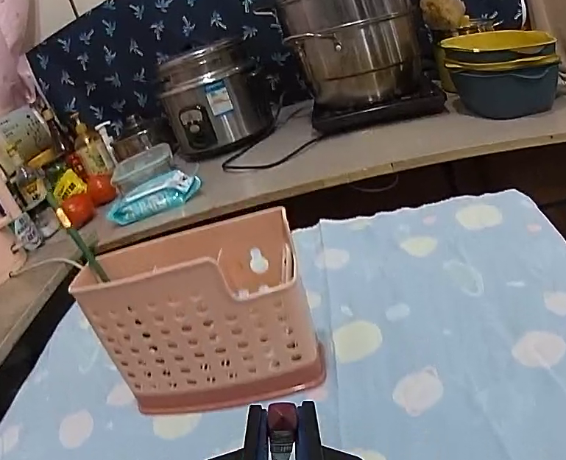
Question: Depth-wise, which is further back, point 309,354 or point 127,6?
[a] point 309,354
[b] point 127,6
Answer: b

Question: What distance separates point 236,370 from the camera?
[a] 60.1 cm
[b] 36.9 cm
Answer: b

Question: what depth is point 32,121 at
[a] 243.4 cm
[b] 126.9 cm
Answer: b

